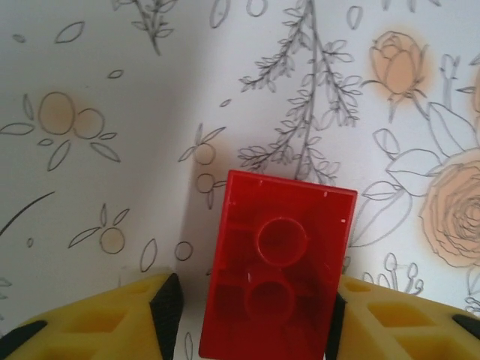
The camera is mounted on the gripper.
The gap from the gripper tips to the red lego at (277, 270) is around 0.9 inches.
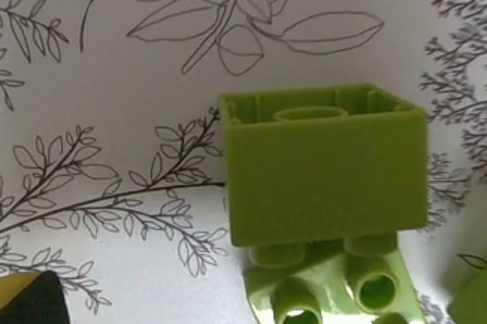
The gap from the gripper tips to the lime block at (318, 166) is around 0.9 inches.
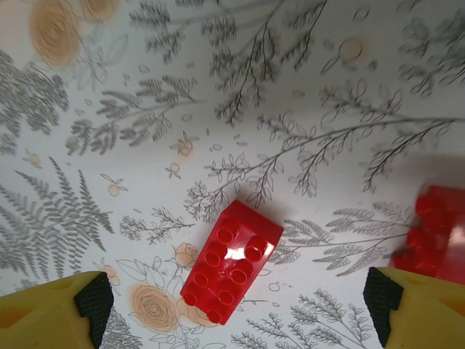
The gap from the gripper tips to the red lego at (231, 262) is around 2.1 inches.
